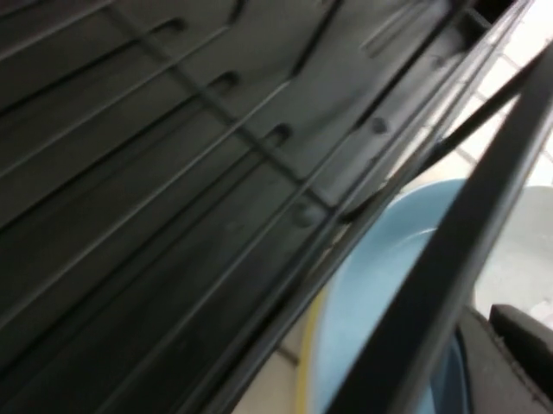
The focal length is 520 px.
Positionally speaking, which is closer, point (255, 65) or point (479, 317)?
point (479, 317)

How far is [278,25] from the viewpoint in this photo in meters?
0.248

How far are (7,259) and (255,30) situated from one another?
14.6cm

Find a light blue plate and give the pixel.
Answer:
[359,304]

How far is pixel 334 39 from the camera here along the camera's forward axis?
25.9cm

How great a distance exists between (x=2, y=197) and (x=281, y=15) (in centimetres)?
15.3

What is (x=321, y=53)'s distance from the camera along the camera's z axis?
250mm

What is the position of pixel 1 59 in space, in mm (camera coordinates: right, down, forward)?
(-94, -52, 181)

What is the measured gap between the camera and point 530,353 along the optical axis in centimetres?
9.4

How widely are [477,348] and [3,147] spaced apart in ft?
0.490

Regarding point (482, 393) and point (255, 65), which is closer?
point (482, 393)

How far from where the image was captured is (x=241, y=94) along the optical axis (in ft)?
0.718

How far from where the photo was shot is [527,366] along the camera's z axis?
9.3 centimetres

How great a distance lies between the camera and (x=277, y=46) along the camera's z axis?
0.241m

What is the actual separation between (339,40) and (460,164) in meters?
0.090

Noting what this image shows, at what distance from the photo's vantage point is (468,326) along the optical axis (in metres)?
0.101

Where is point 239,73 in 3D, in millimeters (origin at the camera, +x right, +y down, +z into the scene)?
(-16, -59, 224)
